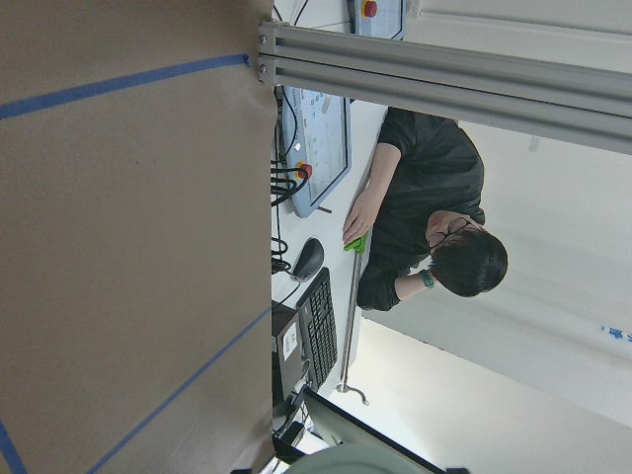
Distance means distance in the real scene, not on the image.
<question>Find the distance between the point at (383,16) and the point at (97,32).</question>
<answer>745 millimetres</answer>
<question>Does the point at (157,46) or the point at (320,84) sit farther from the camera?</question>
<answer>the point at (320,84)</answer>
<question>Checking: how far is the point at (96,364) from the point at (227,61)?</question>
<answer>341 millimetres</answer>
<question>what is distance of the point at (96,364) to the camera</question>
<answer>458 millimetres</answer>
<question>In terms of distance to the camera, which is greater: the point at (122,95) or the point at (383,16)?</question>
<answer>the point at (383,16)</answer>
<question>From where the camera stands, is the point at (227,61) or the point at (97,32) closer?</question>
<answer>the point at (97,32)</answer>
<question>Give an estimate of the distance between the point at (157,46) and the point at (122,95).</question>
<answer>56 millimetres</answer>
